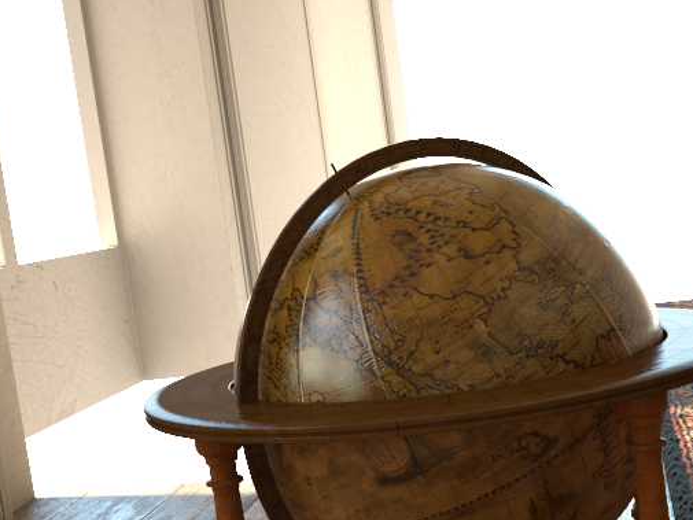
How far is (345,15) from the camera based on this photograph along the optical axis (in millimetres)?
17567

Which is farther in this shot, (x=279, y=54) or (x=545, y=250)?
(x=279, y=54)

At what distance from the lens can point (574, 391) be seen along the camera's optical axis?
198 centimetres

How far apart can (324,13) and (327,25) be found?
177mm

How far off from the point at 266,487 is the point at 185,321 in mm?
7874

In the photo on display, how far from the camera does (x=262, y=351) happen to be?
92.0 inches

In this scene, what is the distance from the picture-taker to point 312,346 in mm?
2233

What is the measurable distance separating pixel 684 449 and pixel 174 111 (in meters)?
5.83

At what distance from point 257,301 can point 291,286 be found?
0.23 feet

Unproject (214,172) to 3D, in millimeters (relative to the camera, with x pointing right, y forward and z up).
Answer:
(-1059, 9942, 704)

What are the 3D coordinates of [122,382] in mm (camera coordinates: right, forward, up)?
(-1789, 9806, -981)

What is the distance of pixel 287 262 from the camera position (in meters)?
2.35

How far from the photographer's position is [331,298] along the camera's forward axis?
2241 mm

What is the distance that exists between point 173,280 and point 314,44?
27.3ft

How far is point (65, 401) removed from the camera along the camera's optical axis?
28.8 feet

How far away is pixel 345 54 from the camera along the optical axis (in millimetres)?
17601

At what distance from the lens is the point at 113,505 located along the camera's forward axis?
5.87 m

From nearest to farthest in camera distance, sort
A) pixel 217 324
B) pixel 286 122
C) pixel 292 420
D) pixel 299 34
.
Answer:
1. pixel 292 420
2. pixel 217 324
3. pixel 286 122
4. pixel 299 34

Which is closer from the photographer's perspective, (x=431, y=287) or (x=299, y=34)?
(x=431, y=287)

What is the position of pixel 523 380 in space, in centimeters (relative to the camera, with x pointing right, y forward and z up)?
(31, 213, -21)

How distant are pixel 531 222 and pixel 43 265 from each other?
22.7ft

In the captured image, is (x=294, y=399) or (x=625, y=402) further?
(x=294, y=399)

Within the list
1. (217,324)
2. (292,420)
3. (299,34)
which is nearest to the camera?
(292,420)
